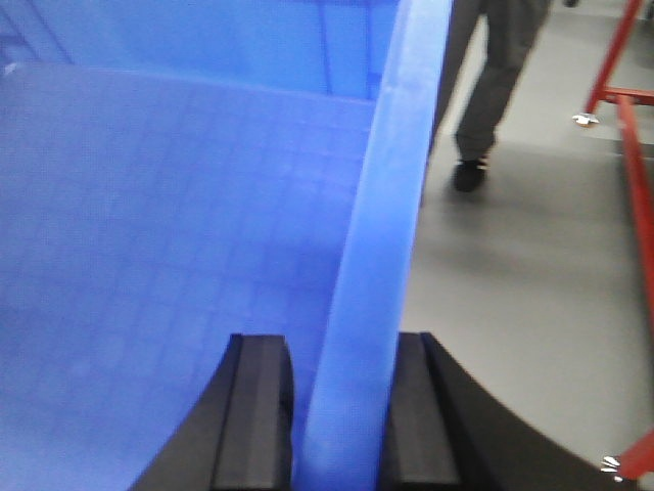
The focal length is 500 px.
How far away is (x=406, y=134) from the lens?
14.3cm

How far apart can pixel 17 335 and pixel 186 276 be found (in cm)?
11.0

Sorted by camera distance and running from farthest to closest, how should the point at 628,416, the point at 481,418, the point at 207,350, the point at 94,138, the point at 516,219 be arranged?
the point at 516,219
the point at 628,416
the point at 94,138
the point at 207,350
the point at 481,418

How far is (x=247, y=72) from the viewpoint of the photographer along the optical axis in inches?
13.37

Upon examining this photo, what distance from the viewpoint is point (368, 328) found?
0.356 feet

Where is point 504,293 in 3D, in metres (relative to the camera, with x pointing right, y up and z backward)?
(0.439, -0.160, -1.248)

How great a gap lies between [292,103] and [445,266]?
103.8 cm

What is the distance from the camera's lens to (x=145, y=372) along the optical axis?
270mm

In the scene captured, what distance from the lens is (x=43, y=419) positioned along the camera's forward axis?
0.273m

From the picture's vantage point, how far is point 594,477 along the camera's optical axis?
0.217ft

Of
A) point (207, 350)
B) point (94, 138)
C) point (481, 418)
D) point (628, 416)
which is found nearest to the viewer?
point (481, 418)

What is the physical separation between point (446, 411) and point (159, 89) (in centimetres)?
32.8

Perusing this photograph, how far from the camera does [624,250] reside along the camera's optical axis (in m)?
1.315

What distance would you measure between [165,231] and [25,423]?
0.126 m

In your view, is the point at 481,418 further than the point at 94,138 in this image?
No

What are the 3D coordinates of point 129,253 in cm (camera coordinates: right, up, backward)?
(-11.3, -1.4, -29.1)

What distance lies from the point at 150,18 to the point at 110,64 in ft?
0.178

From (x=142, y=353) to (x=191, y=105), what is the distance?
0.549ft

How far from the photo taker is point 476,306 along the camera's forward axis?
48.40 inches

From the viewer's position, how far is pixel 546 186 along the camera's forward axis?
147.7cm

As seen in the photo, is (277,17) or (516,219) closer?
(277,17)

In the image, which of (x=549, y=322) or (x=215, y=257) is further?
(x=549, y=322)

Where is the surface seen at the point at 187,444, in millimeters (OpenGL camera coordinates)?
(-21, -33, -79)
